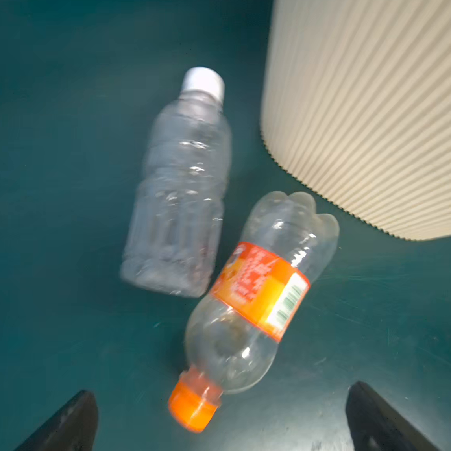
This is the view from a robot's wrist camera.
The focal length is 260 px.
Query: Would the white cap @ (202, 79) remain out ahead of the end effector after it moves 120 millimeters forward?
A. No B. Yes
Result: B
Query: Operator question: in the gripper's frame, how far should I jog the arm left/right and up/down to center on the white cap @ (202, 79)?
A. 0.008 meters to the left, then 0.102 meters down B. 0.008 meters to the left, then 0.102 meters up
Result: B
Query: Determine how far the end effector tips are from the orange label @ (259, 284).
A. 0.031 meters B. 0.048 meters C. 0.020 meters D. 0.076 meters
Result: D
